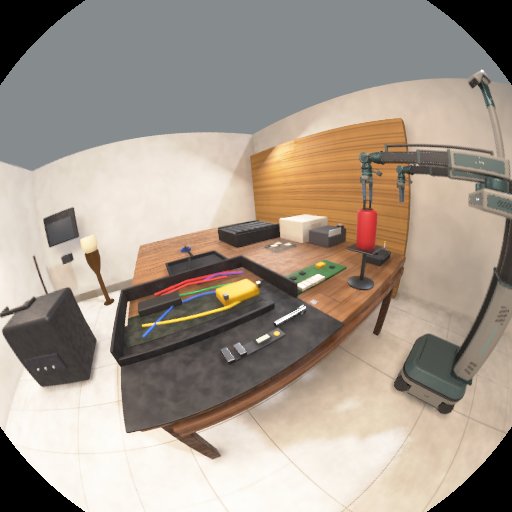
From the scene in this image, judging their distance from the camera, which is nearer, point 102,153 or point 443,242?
point 443,242

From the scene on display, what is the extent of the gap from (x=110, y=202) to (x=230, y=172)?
7.867 ft

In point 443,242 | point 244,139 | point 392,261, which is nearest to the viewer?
point 392,261

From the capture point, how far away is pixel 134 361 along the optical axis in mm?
462

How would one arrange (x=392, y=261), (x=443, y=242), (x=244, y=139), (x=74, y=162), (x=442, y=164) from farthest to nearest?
(x=244, y=139), (x=74, y=162), (x=443, y=242), (x=392, y=261), (x=442, y=164)

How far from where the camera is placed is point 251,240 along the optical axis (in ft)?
5.62

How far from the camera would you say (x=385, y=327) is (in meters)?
1.39

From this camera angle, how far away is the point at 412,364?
73.0cm

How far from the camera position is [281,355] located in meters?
0.51

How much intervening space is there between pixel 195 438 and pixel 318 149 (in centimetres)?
295.7

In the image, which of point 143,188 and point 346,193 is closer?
point 346,193

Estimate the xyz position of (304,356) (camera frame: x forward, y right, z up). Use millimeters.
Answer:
(536, 160, -331)

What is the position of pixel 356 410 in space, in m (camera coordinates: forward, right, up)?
(0.754, 0.632, -0.972)

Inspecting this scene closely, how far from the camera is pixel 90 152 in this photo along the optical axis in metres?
1.93

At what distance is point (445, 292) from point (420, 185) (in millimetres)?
1219

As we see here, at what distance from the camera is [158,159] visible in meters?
2.69

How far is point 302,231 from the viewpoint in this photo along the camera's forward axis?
5.179 feet

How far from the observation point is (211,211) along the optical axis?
11.510 feet

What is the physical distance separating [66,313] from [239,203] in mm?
3515

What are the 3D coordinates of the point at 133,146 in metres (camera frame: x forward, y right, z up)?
(2.361, -2.156, 1.927)

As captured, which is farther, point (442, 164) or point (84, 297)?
point (84, 297)

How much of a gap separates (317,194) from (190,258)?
1.94 metres

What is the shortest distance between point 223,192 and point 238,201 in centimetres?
38.8
